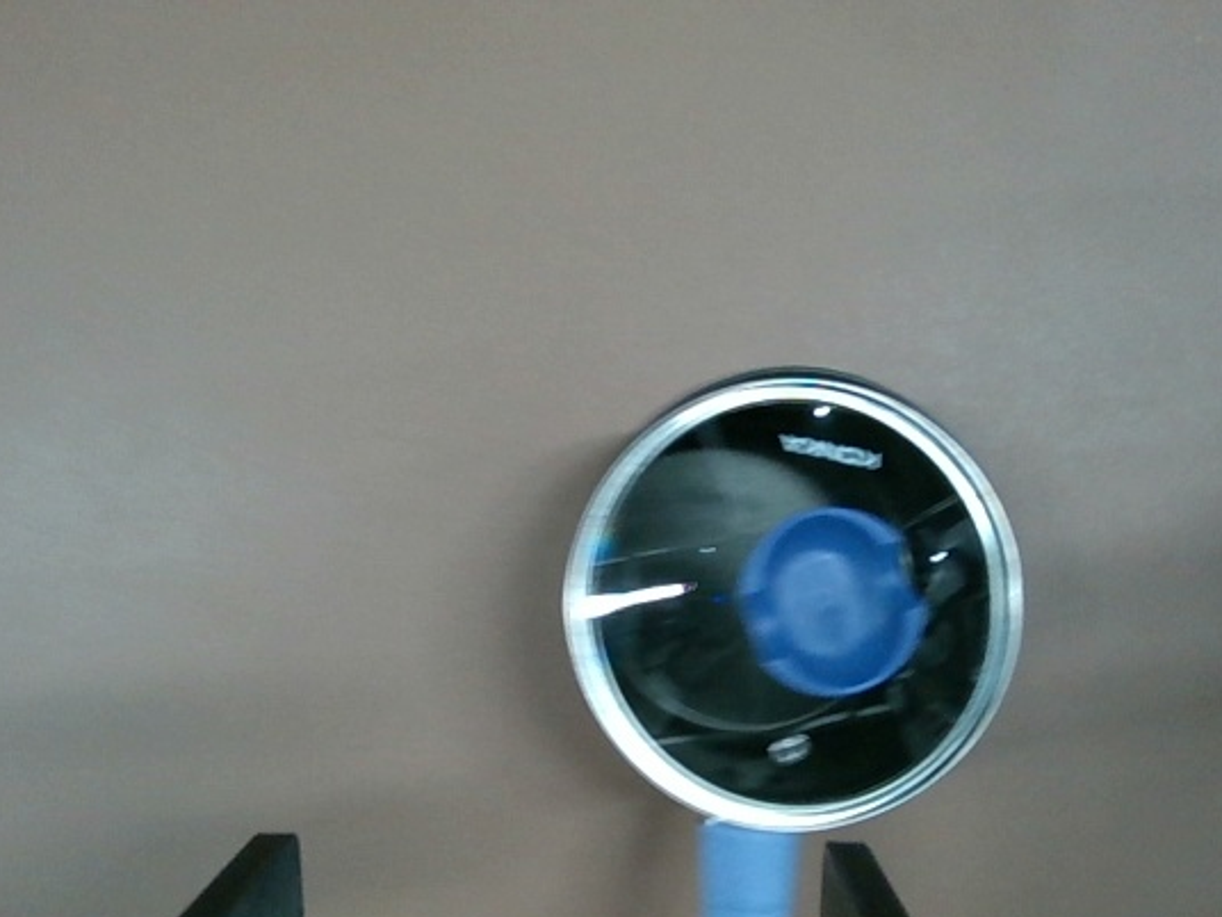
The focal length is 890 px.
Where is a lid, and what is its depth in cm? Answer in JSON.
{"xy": [796, 575], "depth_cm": 29.6}
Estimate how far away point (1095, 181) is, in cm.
42.3
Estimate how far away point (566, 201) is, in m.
0.41
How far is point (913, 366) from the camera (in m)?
0.42
